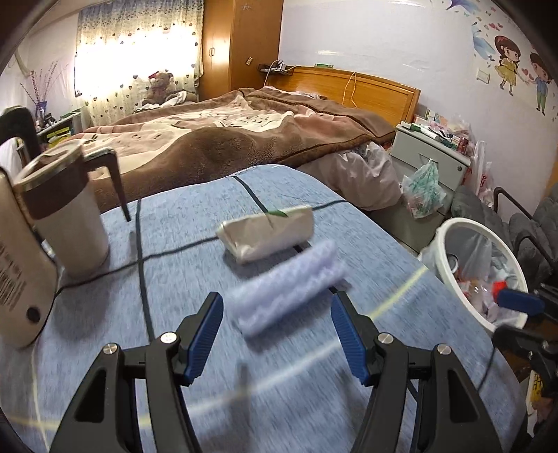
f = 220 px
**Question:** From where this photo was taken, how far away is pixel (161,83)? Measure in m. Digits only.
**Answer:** 1.60

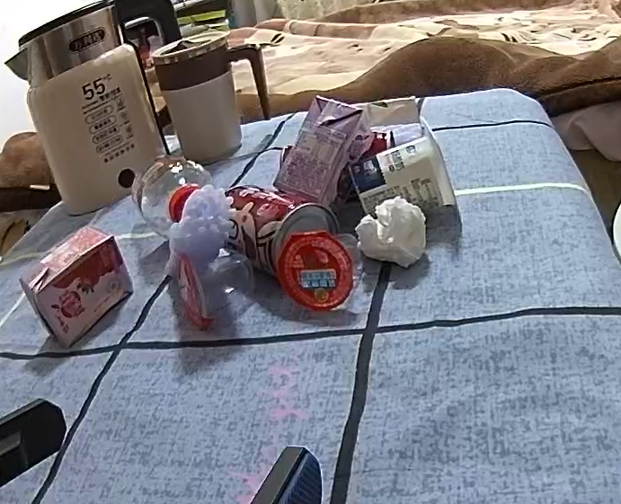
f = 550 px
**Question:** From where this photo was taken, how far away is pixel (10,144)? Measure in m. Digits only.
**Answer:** 0.91

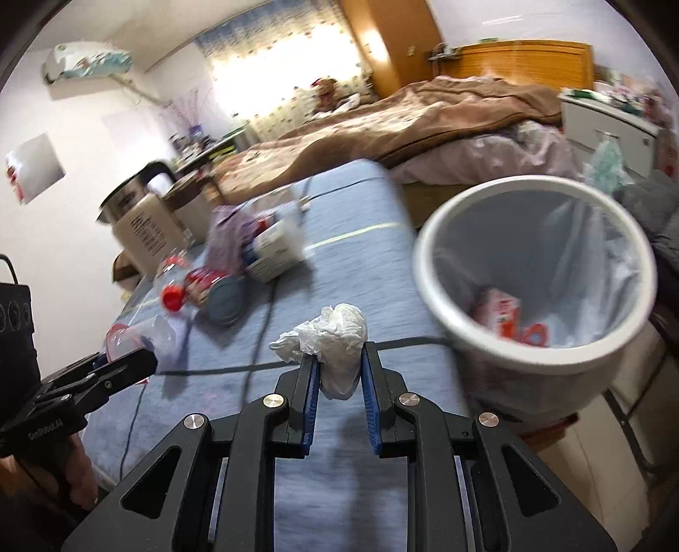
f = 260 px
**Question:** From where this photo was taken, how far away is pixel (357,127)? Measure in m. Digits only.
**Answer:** 1.15

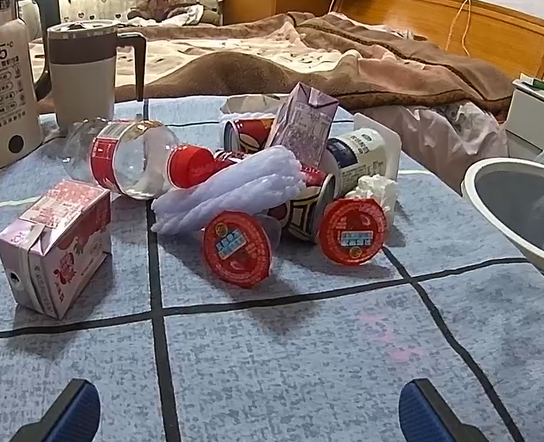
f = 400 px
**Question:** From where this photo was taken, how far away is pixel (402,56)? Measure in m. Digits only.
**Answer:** 1.42

